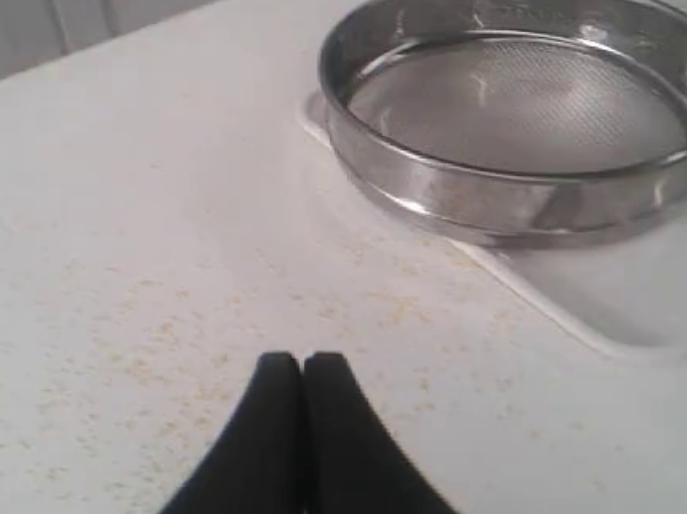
If the gripper needs to reach the sieve, does it go left or right from the camera's viewpoint? Answer: Right.
In a sideways sweep starting at the far right edge of the camera view, does the gripper line up with the sieve before or after its current spot? Answer: Before.
